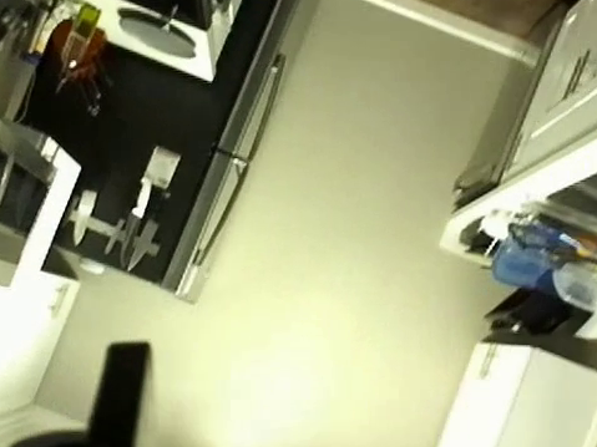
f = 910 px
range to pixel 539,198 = 343 cm
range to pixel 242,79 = 366 cm
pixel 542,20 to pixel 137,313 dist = 224 cm
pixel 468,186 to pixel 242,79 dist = 140 cm
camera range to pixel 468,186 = 452 cm
